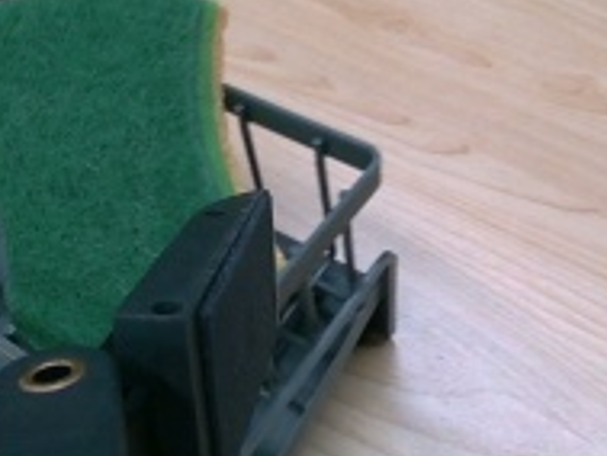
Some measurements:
From where the picture was taken, pixel (316, 258) is about 0.170m away.
From pixel (197, 361) to pixel (521, 329) it is 0.208m.
A string stretched from pixel (370, 287) to pixel (155, 239) would measure 0.069m.
The distance between the lens and pixel (521, 329) is 0.258m.
Between pixel (197, 361) and pixel (155, 239), the one that lies farther from the camera is pixel (155, 239).
